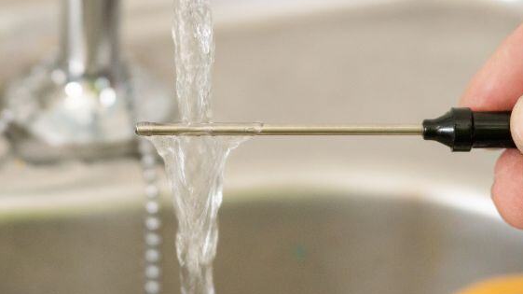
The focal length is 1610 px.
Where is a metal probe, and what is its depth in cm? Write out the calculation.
Location: (436, 130)
Endpoints: (136, 127), (510, 133)
Apparent size = sqrt((510 - 136)**2 + (133 - 127)**2) = 374 px
Physical size ~ 12.7 cm
Depth = focal length * physical size / apparent size = 1610 * 12.7 / 374 = 54.7 cm
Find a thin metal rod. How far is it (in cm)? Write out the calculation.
Location: (277, 131)
Endpoints: (136, 129), (423, 131)
Apparent size = sqrt((423 - 136)**2 + (131 - 129)**2) = 287 px
Physical size ~ 9.6 cm
Depth = focal length * physical size / apparent size = 1610 * 9.6 / 287 = 53.9 cm
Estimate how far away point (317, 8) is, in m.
0.767
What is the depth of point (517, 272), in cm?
66.8
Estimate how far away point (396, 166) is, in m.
0.679
